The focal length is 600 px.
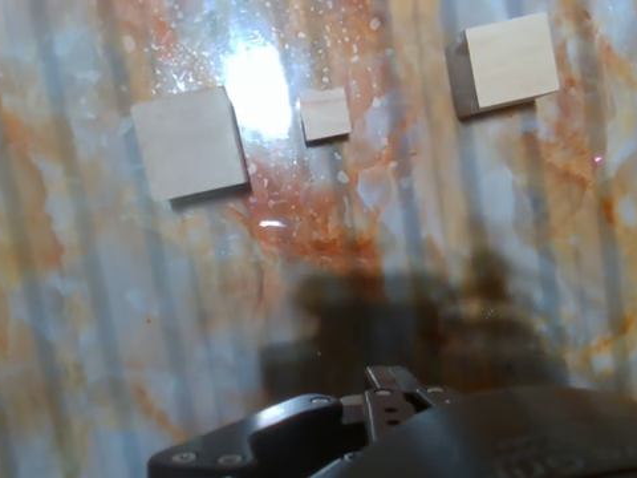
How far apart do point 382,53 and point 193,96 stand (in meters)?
0.141

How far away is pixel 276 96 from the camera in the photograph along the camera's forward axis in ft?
1.353

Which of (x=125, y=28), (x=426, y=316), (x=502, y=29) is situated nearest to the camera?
(x=502, y=29)

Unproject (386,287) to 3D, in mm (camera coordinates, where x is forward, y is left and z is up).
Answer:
(432, -49, -35)

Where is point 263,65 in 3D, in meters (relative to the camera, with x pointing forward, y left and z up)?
(0.410, 0.038, 0.118)

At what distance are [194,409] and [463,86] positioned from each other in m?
0.291

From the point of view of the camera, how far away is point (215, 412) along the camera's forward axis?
43.4cm

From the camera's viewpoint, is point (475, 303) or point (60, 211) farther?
point (475, 303)

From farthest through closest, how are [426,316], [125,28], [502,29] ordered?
[426,316]
[125,28]
[502,29]

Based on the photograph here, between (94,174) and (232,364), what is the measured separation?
0.166 m

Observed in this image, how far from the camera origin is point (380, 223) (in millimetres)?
427

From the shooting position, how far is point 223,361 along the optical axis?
1.411 feet

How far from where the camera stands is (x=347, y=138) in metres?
0.419

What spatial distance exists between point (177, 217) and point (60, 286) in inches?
3.80

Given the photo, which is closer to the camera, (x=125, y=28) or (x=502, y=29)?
(x=502, y=29)

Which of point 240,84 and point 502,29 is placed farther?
point 240,84

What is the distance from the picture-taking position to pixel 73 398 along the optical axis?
0.426 metres

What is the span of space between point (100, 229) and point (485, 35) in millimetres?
282

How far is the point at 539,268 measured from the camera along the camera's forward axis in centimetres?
43.9

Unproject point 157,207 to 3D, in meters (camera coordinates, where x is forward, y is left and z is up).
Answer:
(0.415, 0.113, 0.022)

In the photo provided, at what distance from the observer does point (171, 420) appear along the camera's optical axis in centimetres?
43.3

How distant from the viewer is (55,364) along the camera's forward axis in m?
0.422

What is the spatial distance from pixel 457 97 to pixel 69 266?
29.2cm
